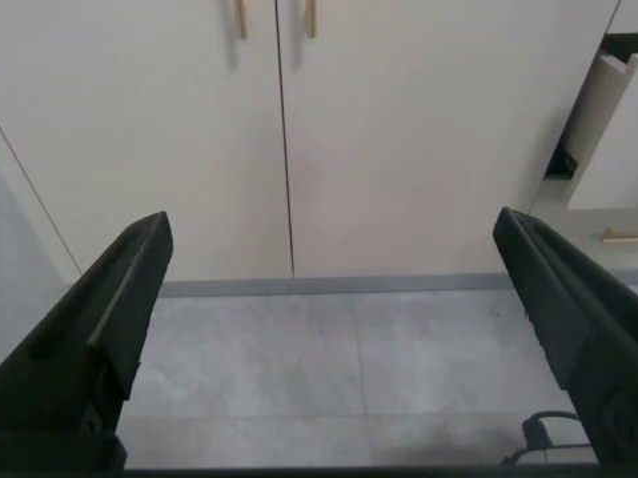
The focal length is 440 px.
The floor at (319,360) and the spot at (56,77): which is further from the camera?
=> The floor at (319,360)
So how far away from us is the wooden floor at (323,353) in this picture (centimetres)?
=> Wooden floor not visible
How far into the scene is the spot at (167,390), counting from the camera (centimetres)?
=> 84.2 centimetres
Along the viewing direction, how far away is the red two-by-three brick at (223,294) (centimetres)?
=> Not in the image
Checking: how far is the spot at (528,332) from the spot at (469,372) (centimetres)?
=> 17.1 centimetres
